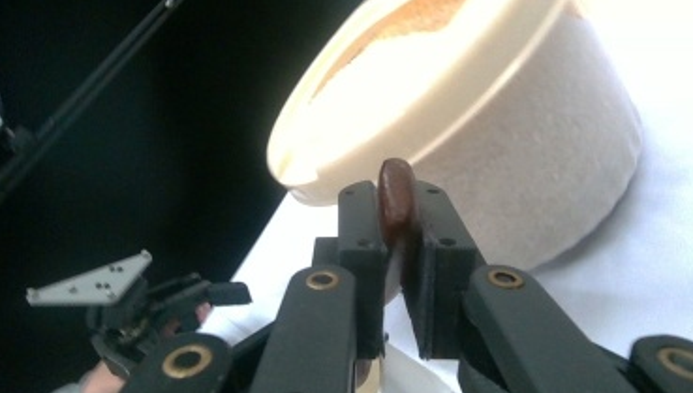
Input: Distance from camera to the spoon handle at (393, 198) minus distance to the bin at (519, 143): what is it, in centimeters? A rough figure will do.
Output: -8
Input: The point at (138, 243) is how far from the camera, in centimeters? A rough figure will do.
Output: 110
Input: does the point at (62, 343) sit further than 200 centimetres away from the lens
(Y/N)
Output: N
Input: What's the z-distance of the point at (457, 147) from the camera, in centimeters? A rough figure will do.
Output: 17
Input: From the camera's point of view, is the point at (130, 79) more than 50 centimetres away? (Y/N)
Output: Y
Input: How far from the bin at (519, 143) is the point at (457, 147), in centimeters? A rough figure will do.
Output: 3
